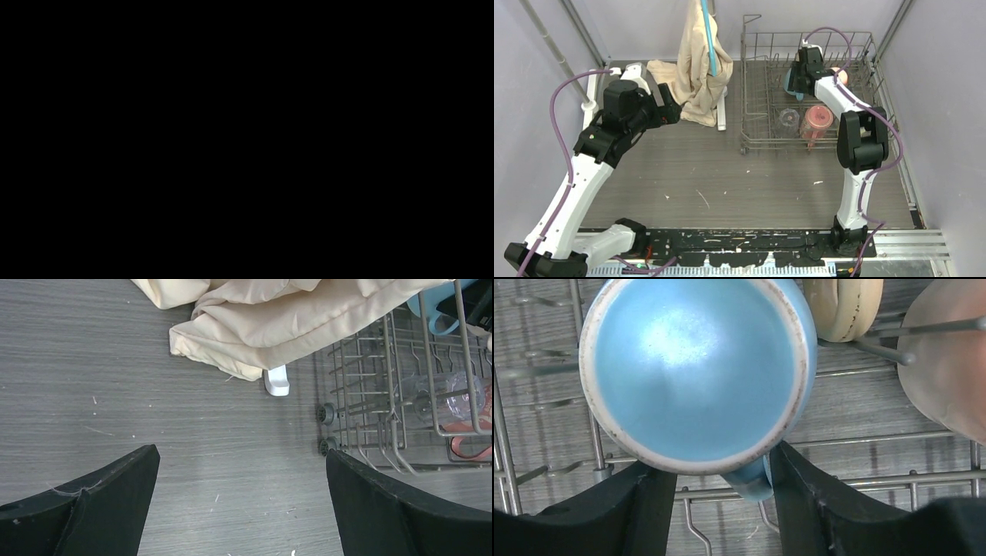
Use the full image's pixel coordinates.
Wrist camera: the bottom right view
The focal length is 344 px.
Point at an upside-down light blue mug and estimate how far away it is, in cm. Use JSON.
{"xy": [698, 354], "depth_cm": 8.7}
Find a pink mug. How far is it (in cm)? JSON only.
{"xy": [960, 357], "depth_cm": 12.0}
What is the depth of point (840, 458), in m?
0.228
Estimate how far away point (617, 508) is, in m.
0.076
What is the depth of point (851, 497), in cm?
8.4
